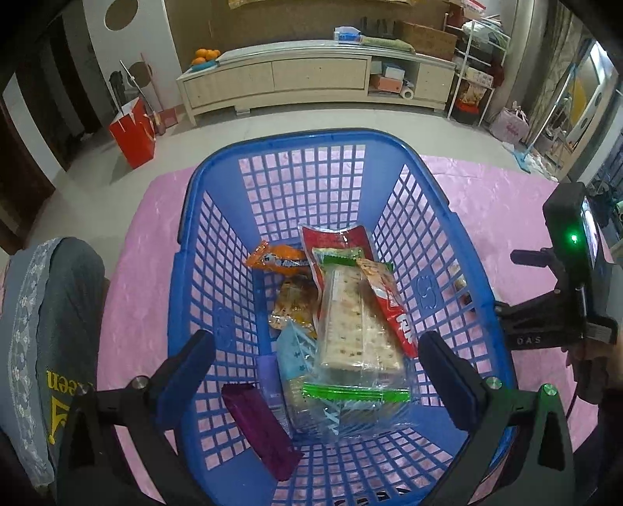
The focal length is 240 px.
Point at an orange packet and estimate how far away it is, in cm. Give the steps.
Location: (282, 259)
Edges: (275, 272), (281, 244)
Size in pixels = sqrt((281 - 275)^2 + (272 - 244)^2) = 29 px
Physical size ≈ 2.9 cm
Depth = focal length * physical size / size in pixels = 240 * 2.9 / 29 = 24.0 cm
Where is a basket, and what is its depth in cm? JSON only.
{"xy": [252, 192], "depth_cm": 20.9}
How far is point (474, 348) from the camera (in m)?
0.120
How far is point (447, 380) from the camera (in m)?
0.074
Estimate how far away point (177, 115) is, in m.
1.355
